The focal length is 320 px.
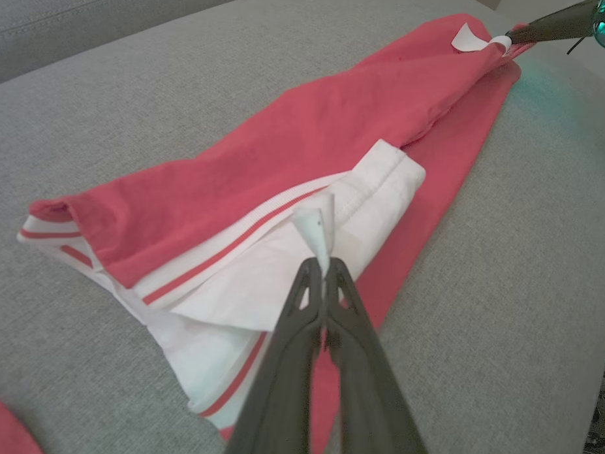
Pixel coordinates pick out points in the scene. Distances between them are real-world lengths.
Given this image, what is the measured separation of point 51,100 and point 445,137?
28.9cm

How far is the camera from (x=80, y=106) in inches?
8.99

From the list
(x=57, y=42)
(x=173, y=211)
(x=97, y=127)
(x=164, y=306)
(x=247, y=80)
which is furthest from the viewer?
(x=57, y=42)

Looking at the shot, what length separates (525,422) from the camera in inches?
6.24

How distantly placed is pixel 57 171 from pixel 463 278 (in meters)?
0.25

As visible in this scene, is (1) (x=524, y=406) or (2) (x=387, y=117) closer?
(1) (x=524, y=406)

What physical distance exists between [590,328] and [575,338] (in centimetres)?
1.9

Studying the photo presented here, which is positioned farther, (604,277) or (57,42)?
(57,42)

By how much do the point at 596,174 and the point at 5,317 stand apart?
1.481 ft

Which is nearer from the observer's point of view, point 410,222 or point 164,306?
point 164,306

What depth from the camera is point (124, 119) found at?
0.22 metres

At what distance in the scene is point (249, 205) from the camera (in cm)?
17.4

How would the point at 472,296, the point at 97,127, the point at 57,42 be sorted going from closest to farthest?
the point at 472,296
the point at 97,127
the point at 57,42

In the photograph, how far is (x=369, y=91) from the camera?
23.4 cm

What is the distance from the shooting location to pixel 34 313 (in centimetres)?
14.9

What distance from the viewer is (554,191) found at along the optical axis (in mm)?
255

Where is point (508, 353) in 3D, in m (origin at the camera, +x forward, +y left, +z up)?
(0.175, -0.122, -0.074)

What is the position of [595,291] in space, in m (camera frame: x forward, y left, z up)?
(0.216, -0.218, -0.047)

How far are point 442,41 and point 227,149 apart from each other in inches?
9.93

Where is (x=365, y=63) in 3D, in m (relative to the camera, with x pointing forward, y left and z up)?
(0.266, -0.053, 0.135)

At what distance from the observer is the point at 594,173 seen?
0.28 metres

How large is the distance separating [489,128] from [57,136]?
1.054 feet

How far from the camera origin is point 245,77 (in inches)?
10.22
